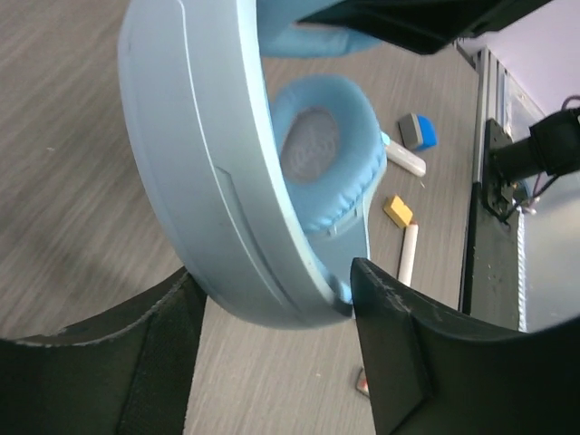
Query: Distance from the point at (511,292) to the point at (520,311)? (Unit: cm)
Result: approx 3.1 cm
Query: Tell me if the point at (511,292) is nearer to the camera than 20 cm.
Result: No.
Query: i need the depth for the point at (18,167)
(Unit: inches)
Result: It's 8.8 in away.
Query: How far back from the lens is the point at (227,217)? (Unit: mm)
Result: The depth is 96 mm.
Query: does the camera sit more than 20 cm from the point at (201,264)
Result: No.
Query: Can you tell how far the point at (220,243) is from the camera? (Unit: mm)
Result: Roughly 102 mm.
